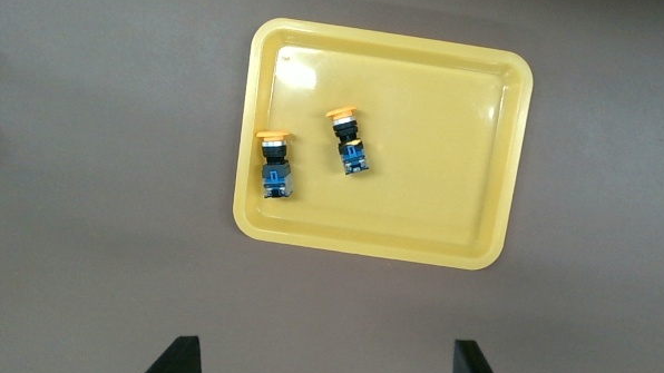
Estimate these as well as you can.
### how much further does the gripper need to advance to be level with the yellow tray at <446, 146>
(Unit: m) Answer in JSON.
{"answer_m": 0.388}

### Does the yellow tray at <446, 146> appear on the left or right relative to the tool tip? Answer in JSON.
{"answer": "right"}

